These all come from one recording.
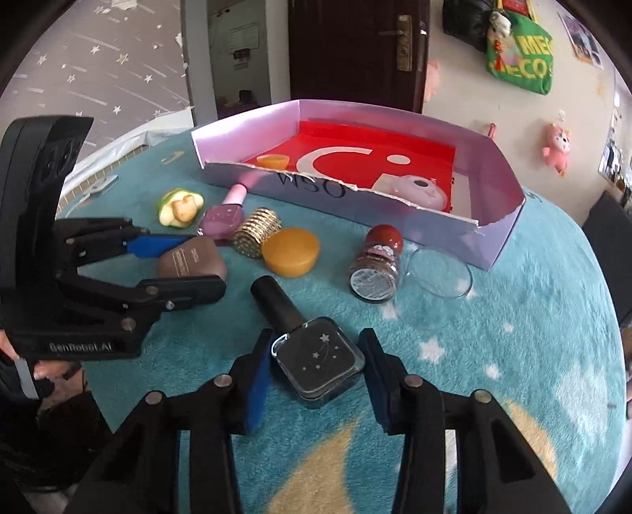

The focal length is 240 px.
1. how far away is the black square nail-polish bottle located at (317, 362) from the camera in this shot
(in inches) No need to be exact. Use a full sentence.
The black square nail-polish bottle located at (317, 362) is at a depth of 4 inches.
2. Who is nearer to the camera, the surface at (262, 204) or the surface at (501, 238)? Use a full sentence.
Comparing the surface at (262, 204) and the surface at (501, 238), the smaller distance from the camera belongs to the surface at (501, 238).
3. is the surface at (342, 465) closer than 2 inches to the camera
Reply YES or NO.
NO.
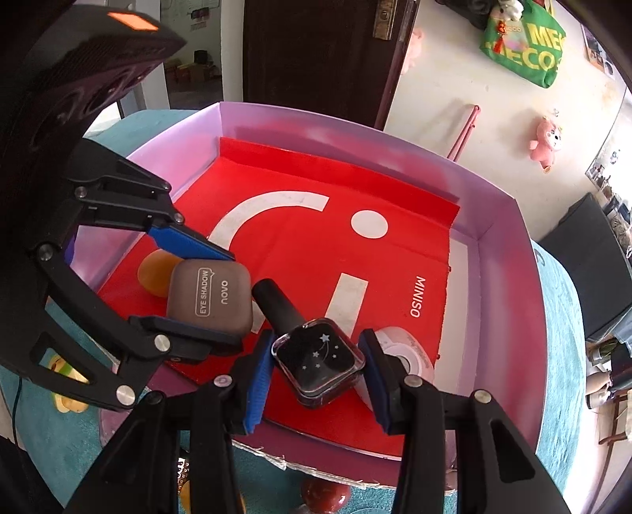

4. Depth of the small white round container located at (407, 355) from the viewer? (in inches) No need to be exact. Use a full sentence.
The camera is separated from the small white round container located at (407, 355) by 5 inches.
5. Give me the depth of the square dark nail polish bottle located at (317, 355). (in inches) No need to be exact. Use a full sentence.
The distance from the camera to the square dark nail polish bottle located at (317, 355) is 4 inches.
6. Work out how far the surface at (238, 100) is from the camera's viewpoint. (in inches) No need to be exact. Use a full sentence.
Looking through the camera, the surface at (238, 100) is about 43 inches away.
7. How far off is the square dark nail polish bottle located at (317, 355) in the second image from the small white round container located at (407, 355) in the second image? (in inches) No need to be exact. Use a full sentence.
The distance from the small white round container located at (407, 355) in the second image to the square dark nail polish bottle located at (317, 355) in the second image is 2 inches.
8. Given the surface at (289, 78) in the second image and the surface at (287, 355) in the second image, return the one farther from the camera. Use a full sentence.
In terms of distance to the camera, between the surface at (289, 78) in the second image and the surface at (287, 355) in the second image the larger belongs to the surface at (289, 78) in the second image.
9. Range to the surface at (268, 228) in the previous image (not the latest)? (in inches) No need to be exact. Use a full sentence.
The surface at (268, 228) in the previous image (not the latest) is at a depth of 7 inches.
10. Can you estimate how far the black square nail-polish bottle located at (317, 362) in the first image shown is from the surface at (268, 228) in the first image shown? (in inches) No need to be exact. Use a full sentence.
The Euclidean distance from the surface at (268, 228) in the first image shown to the black square nail-polish bottle located at (317, 362) in the first image shown measures 4 inches.
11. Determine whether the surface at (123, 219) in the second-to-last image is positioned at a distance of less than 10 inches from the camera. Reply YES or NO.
YES.
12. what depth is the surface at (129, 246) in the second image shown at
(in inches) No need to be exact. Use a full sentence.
The surface at (129, 246) in the second image shown lies at roughly 7 inches from the camera.
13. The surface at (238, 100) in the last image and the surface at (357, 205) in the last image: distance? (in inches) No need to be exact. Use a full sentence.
The surface at (238, 100) in the last image and the surface at (357, 205) in the last image sit about 55 inches from each other.
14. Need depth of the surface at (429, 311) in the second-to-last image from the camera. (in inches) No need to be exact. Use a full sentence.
The surface at (429, 311) in the second-to-last image appears at a camera distance of 5 inches.
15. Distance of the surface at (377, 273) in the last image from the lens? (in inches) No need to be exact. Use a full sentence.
From where the picture was taken, the surface at (377, 273) in the last image is about 7 inches away.
